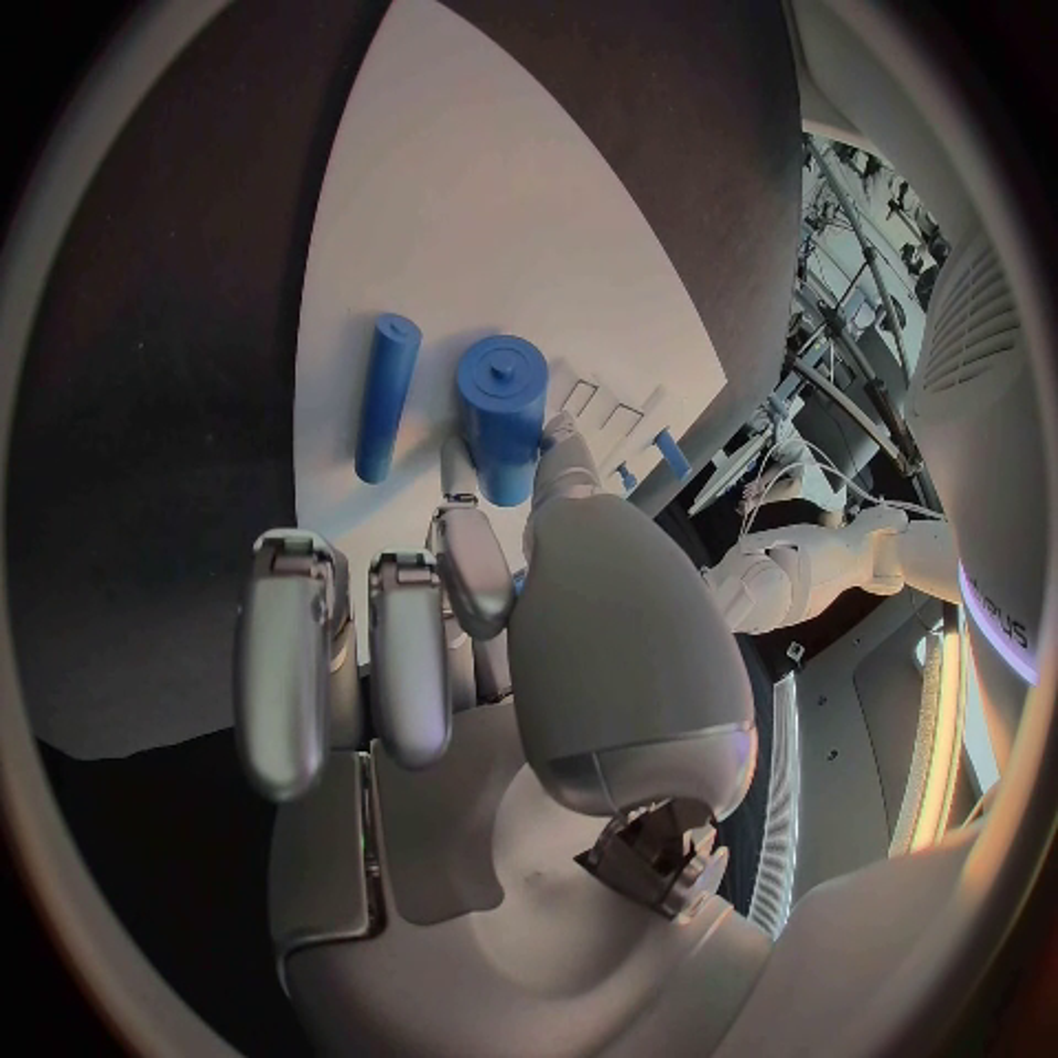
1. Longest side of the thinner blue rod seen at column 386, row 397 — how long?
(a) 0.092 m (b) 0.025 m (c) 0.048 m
(c)
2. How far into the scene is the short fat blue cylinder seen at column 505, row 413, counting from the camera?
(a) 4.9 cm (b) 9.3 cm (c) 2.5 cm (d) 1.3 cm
(b)
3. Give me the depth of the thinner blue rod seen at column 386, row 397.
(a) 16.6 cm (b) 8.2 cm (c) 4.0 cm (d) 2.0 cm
(b)
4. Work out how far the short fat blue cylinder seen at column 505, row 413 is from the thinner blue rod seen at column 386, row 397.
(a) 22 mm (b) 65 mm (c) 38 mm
(c)
